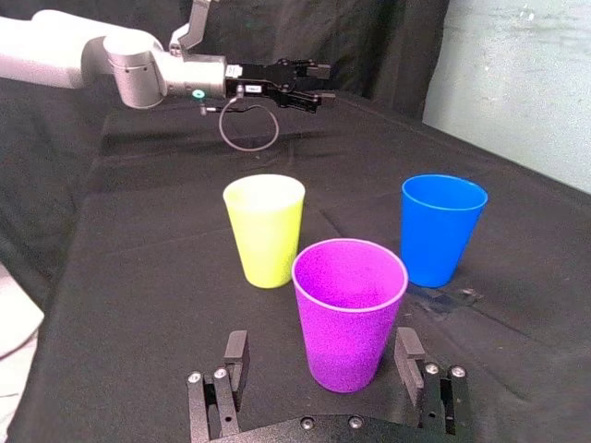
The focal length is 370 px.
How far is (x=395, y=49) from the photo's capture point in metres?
0.943

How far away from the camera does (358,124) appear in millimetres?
716

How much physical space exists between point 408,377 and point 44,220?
1.142m

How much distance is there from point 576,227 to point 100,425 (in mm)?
467

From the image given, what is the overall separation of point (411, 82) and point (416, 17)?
148mm

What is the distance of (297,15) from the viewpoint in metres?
0.849

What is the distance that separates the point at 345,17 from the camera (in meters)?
0.870

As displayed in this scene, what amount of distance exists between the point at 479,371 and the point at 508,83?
80.0cm

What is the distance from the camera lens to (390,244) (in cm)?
36.7

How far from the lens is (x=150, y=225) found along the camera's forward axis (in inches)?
15.78

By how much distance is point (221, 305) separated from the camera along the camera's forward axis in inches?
11.58

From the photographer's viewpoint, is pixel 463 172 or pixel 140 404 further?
pixel 463 172

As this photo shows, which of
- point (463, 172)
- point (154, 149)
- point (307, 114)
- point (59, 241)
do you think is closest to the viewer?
point (463, 172)

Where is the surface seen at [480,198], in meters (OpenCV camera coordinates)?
(0.142, -0.022, 0.282)

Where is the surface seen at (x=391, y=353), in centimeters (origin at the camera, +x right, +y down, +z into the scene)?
(6.4, 8.8, 25.4)

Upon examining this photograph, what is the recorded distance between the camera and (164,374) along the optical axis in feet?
0.790

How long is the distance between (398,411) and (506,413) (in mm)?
64

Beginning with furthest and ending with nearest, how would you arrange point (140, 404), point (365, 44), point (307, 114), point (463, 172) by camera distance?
point (365, 44) → point (307, 114) → point (463, 172) → point (140, 404)

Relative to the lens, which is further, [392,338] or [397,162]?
[397,162]

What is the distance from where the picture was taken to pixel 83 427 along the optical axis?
0.691 ft

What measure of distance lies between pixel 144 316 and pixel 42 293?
3.631 ft

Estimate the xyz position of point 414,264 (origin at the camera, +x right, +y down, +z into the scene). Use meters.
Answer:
(0.096, 0.031, 0.303)

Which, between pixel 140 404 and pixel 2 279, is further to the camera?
pixel 2 279
